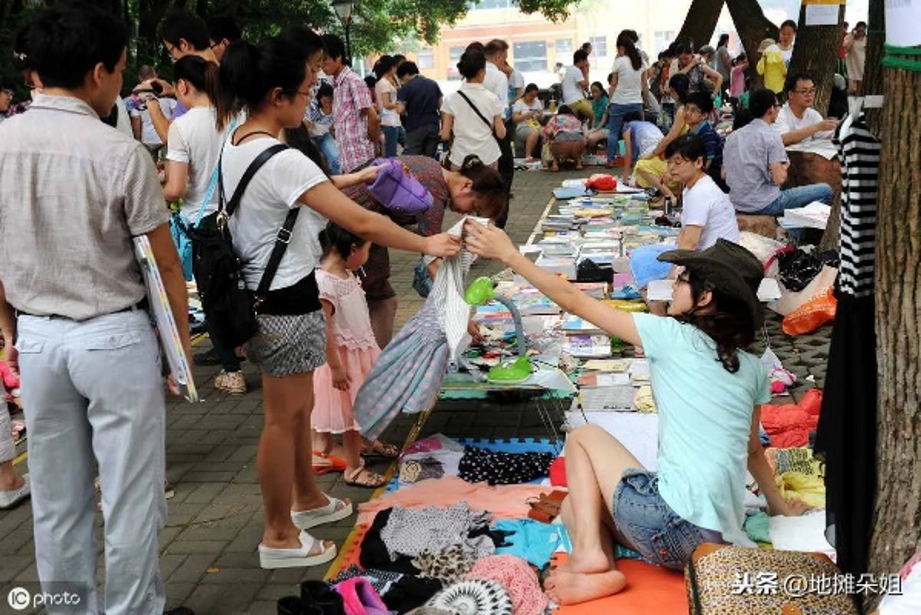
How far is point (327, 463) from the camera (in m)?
4.97
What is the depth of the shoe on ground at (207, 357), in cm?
672.7
